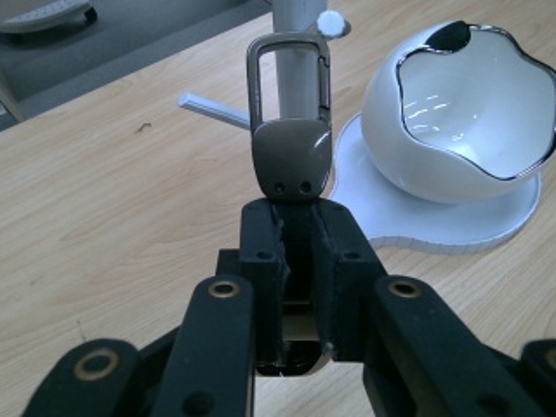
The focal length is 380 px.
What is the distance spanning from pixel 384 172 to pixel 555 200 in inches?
5.99

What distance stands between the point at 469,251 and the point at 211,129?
0.26 metres

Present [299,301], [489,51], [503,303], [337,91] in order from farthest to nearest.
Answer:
[337,91], [489,51], [503,303], [299,301]

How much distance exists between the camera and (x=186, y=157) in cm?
36.1

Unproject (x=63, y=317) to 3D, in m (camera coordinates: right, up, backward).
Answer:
(-0.163, -0.082, -0.273)

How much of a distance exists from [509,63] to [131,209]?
326mm

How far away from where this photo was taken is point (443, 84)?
318 mm

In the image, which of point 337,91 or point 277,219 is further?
point 337,91

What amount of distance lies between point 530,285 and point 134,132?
0.37 meters

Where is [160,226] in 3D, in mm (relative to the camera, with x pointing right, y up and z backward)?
(-101, -16, -316)

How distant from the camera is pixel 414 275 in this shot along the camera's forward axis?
28.6cm

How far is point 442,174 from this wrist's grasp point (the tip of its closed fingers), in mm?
173

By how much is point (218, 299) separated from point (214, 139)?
12.53 inches

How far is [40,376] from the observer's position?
0.25 meters

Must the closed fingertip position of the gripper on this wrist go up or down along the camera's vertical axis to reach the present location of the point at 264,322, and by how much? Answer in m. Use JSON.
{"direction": "down", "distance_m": 0.019}

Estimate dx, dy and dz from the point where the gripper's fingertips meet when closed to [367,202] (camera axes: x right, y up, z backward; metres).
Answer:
(0.069, 0.011, -0.198)

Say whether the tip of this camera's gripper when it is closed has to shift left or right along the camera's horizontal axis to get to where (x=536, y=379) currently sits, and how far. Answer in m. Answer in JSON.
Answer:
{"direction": "right", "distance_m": 0.036}

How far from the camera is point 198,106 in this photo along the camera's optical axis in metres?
0.16

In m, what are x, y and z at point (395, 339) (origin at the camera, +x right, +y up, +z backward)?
(0.020, -0.022, -0.066)

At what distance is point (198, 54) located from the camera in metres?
0.46

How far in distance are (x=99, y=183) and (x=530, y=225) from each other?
371mm

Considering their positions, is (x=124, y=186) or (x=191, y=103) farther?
(x=124, y=186)

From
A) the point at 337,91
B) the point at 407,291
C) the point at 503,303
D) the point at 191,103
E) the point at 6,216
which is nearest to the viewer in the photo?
the point at 407,291

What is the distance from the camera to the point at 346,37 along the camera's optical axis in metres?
0.46

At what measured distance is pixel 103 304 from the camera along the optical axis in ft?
0.91

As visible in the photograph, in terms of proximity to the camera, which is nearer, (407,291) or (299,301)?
(407,291)

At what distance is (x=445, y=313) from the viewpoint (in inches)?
2.67
